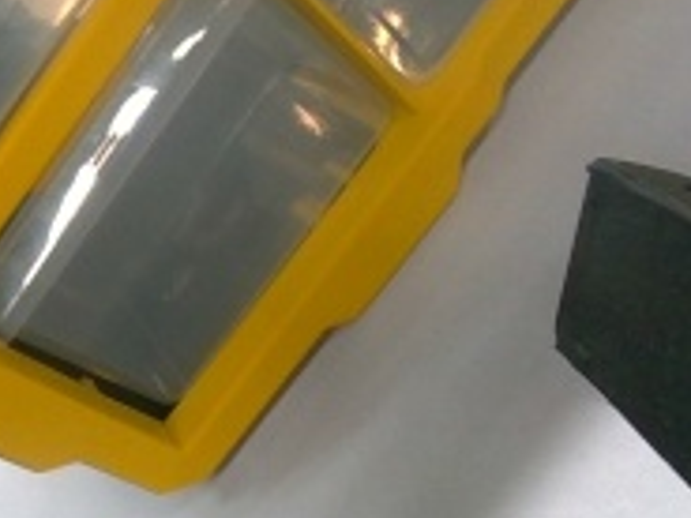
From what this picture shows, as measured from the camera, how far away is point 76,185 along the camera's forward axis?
189mm

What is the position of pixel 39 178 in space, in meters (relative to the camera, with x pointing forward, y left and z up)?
(0.185, 0.072, 0.019)

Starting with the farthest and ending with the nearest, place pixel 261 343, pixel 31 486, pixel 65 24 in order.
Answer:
pixel 31 486 > pixel 261 343 > pixel 65 24

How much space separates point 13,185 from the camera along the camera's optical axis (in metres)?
0.182

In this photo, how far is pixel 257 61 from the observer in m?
0.213

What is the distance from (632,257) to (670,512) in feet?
0.340

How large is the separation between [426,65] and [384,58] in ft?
0.052

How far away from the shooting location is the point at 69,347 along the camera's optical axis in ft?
0.708

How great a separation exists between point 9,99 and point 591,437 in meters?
0.153

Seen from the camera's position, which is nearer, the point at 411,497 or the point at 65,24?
the point at 65,24

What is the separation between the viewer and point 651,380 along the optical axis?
9.5cm

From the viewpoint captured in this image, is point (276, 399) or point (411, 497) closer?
point (411, 497)

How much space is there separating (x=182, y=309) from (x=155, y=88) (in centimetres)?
7.0

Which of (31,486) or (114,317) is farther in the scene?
(31,486)

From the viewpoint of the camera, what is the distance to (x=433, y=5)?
23.6 cm

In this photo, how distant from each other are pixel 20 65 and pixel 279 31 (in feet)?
0.224

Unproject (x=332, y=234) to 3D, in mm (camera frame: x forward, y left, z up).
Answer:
(240, 5, 7)

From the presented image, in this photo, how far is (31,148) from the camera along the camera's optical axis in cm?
18.1

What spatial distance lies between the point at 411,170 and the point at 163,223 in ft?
0.235

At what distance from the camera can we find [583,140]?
9.37 inches

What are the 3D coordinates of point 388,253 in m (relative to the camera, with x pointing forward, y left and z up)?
(0.246, -0.011, 0.002)

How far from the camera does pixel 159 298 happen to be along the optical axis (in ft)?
0.741

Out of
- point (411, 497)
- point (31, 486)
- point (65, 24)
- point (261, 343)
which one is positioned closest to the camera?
point (65, 24)
